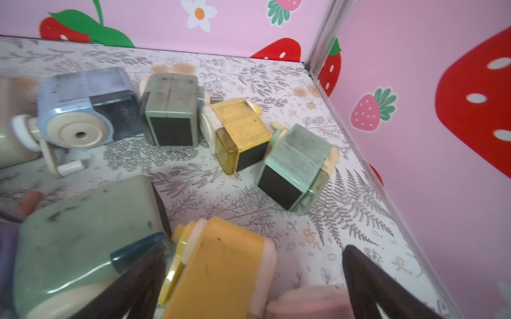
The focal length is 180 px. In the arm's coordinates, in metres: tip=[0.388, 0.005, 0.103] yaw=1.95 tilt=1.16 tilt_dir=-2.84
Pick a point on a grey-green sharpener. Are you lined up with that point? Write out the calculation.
Grey-green sharpener: at (83, 234)
Going straight down, the gripper lands at: (241, 274)
Error right in the picture ≈ -0.106 m
Error up in the picture ≈ 0.014 m
Picture right, in the arm's axes = (cos(yaw), sin(yaw)) = (cos(1.95), sin(1.95)) = (-0.370, 0.929)
Picture up, in the arm's axes = (-sin(yaw), cos(yaw)) = (-0.929, -0.370)
Move = error right × picture right + error up × picture up = -0.106 × (-0.370, 0.929) + 0.014 × (-0.929, -0.370) = (0.026, -0.104) m
Goal = tip + move = (0.388, 0.005) + (0.026, -0.104) = (0.414, -0.099) m
Distance to move = √(0.026² + (-0.104)²) = 0.107 m
Lined up (within 0.02 m)? 0.107 ≥ 0.02, so no
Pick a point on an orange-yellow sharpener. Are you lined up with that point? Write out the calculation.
Orange-yellow sharpener: at (221, 270)
Going straight down, the gripper lands at: (241, 274)
Error right in the picture ≈ -0.015 m
Error up in the picture ≈ 0.002 m
Picture right, in the arm's axes = (cos(yaw), sin(yaw)) = (cos(1.95), sin(1.95)) = (-0.370, 0.929)
Picture up, in the arm's axes = (-sin(yaw), cos(yaw)) = (-0.929, -0.370)
Move = error right × picture right + error up × picture up = -0.015 × (-0.370, 0.929) + 0.002 × (-0.929, -0.370) = (0.004, -0.015) m
Goal = tip + move = (0.388, 0.005) + (0.004, -0.015) = (0.392, -0.010) m
Distance to move = √(0.004² + (-0.015)²) = 0.016 m
Lined up (within 0.02 m)? 0.016 < 0.02, so yes
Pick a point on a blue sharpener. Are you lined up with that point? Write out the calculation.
Blue sharpener: at (83, 110)
Going straight down, the gripper lands at: (241, 274)
Error right in the picture ≈ -0.166 m
Error up in the picture ≈ 0.121 m
Picture right, in the arm's axes = (cos(yaw), sin(yaw)) = (cos(1.95), sin(1.95)) = (-0.370, 0.929)
Picture up, in the arm's axes = (-sin(yaw), cos(yaw)) = (-0.929, -0.370)
Move = error right × picture right + error up × picture up = -0.166 × (-0.370, 0.929) + 0.121 × (-0.929, -0.370) = (-0.051, -0.199) m
Goal = tip + move = (0.388, 0.005) + (-0.051, -0.199) = (0.337, -0.194) m
Distance to move = √((-0.051)² + (-0.199)²) = 0.205 m
Lined up (within 0.02 m)? 0.205 ≥ 0.02, so no
